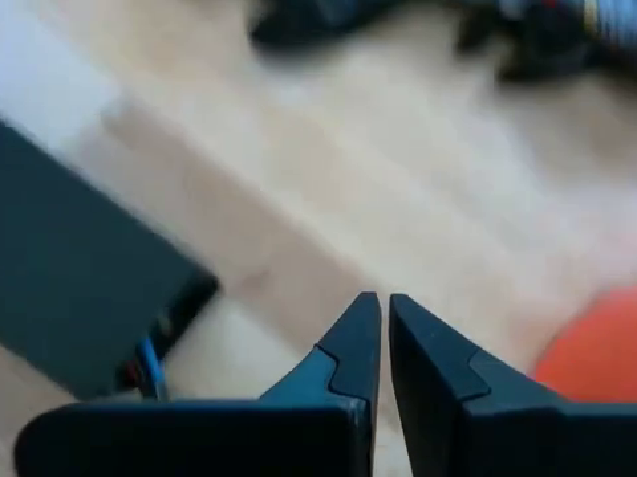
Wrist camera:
[INFO] real distance the spot at pixel (49, 149) to the spot at pixel (190, 188): 59 millimetres
[INFO] estimated depth of the spot at pixel (126, 206): 182 millimetres
[INFO] the spot at pixel (418, 349) distance from lens: 75 millimetres
[INFO] the spot at pixel (49, 149) range from camera: 185 millimetres
[INFO] 3D distance between the spot at pixel (126, 206) and the spot at pixel (398, 261): 118 millimetres
[INFO] further back: the spot at pixel (398, 261) or the spot at pixel (512, 380): the spot at pixel (398, 261)
[INFO] the spot at pixel (190, 188) camera distance: 187 millimetres
